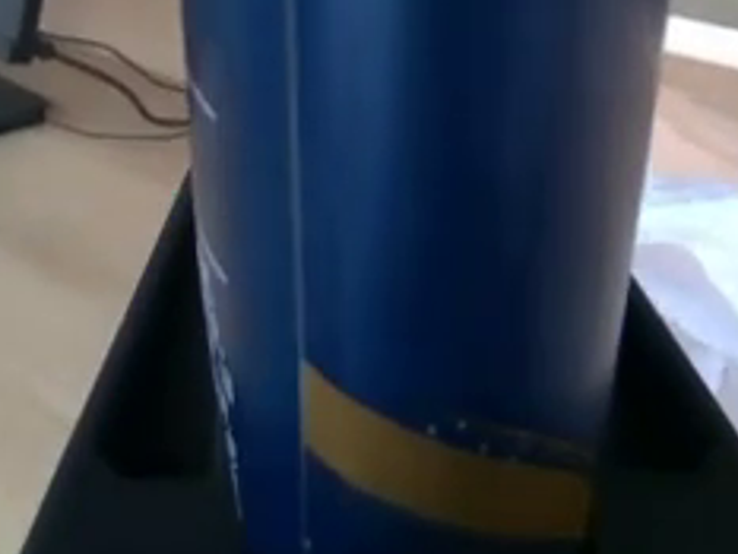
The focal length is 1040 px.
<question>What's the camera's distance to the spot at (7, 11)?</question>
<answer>Around 61.2cm.</answer>
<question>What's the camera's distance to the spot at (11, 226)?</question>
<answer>Around 63.7cm.</answer>
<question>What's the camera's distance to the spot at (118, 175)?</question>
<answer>Around 70.8cm.</answer>
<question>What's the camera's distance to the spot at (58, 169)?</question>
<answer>Around 71.1cm.</answer>
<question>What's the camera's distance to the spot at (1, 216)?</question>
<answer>Around 64.8cm.</answer>
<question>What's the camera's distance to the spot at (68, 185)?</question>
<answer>Around 68.9cm.</answer>
